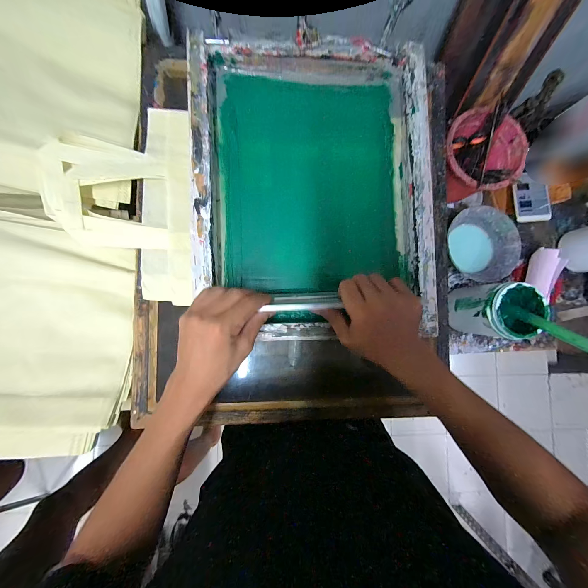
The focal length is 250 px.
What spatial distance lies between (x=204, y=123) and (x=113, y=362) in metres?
0.384

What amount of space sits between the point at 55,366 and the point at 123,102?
420 millimetres

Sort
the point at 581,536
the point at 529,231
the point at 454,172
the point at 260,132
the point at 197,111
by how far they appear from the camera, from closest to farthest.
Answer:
the point at 581,536 < the point at 197,111 < the point at 260,132 < the point at 454,172 < the point at 529,231

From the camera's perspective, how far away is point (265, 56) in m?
0.372

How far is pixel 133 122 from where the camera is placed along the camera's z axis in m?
0.387

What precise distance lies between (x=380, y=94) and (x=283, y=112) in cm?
16.1

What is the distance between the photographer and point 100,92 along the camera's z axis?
379 mm

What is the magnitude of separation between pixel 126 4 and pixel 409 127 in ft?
1.524

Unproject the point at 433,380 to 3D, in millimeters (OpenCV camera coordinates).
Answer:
(163, 102, 289)

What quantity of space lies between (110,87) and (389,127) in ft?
1.455

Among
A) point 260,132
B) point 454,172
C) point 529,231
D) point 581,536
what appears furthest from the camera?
point 529,231

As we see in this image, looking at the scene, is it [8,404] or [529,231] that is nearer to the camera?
[8,404]

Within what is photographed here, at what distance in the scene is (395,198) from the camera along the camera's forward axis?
409 mm

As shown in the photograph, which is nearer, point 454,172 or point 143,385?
point 143,385

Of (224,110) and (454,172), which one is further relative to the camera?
(454,172)

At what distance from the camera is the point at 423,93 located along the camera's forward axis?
377 millimetres

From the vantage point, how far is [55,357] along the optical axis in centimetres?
37.8

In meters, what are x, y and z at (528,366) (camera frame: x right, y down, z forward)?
(1.337, 0.416, 1.409)

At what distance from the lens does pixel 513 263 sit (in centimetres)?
51.2

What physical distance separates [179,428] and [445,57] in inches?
28.41

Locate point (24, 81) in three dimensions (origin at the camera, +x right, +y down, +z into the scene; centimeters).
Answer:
(-38.5, -30.4, 35.2)

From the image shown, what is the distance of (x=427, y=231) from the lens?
0.370 meters

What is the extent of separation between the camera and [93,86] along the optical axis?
0.377 metres
